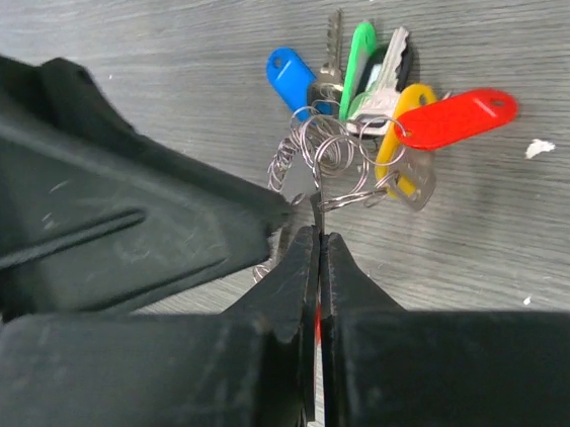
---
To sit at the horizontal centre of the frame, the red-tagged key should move left.
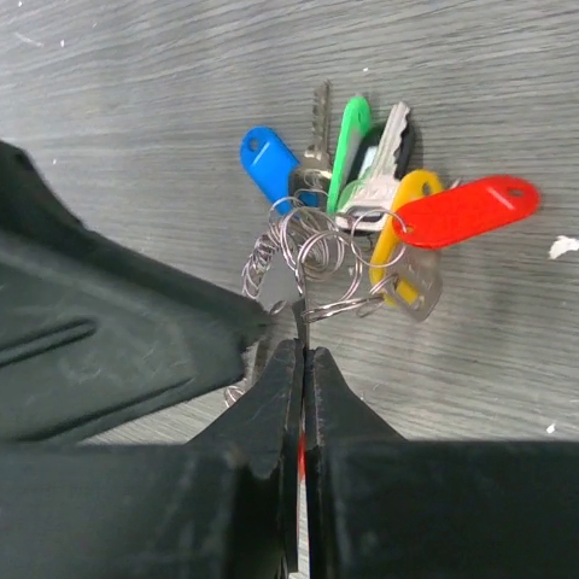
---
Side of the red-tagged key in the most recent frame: right.
